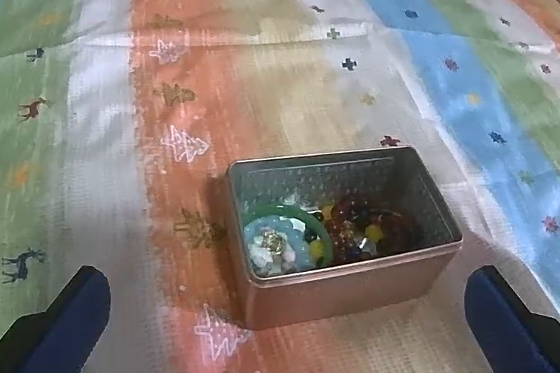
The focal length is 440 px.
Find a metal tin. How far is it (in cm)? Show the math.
Pixel: (392, 176)
Opposite edges: (334, 152), (356, 311)
Apparent span = √((356 - 334)² + (311 - 152)²) = 161 px
Physical span ≈ 11.1 cm
Depth = focal length · physical span / apparent span = 440 · 11.1 / 161 = 30.3 cm
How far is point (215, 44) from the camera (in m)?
0.468
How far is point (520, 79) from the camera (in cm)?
53.4
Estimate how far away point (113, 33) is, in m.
0.453
